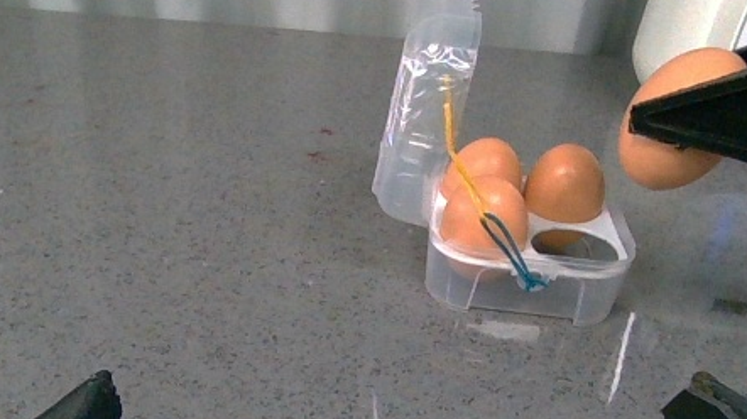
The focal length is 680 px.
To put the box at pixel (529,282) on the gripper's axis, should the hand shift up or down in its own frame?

down

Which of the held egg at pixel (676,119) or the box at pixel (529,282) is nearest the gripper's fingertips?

the held egg

